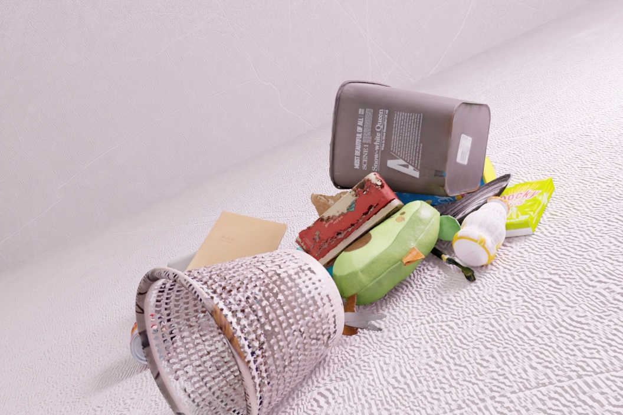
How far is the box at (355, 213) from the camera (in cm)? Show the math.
Edges: (306, 252), (388, 186)
Physical span across the line of sight ~ 16.8 cm
Apparent span = sqrt((388 - 306)**2 + (252 - 186)**2) = 105 px
Focal length ~ 540 px
Depth = focal length * physical span / apparent span = 540 * 16.8 / 105 = 86.4 cm
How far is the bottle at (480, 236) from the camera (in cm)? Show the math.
Edges: (501, 198), (463, 264)
Physical span across the line of sight ~ 10.9 cm
Apparent span = sqrt((501 - 463)**2 + (264 - 198)**2) = 76 px
Depth = focal length * physical span / apparent span = 540 * 10.9 / 76 = 77.4 cm
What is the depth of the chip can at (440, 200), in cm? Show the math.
Edges: (403, 203), (493, 167)
Physical span across the line of sight ~ 18.8 cm
Apparent span = sqrt((493 - 403)**2 + (203 - 167)**2) = 97 px
Depth = focal length * physical span / apparent span = 540 * 18.8 / 97 = 104.7 cm
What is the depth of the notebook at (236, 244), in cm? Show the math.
Edges: (195, 253), (285, 231)
Physical span across the line of sight ~ 18.6 cm
Apparent span = sqrt((285 - 195)**2 + (253 - 231)**2) = 93 px
Depth = focal length * physical span / apparent span = 540 * 18.6 / 93 = 108.0 cm
